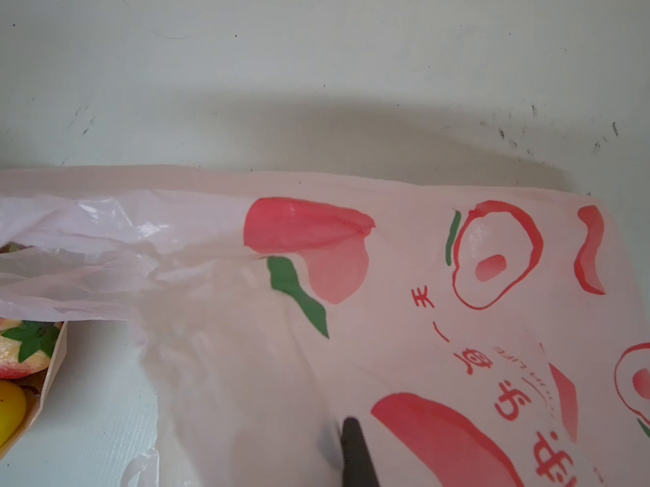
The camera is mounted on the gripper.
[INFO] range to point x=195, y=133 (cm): 38.2
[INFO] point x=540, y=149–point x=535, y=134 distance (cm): 1.5
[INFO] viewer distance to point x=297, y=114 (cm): 36.6
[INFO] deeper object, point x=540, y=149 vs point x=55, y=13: point x=55, y=13
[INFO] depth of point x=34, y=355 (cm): 30.3
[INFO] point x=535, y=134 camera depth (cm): 31.7
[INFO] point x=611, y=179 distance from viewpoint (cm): 29.6
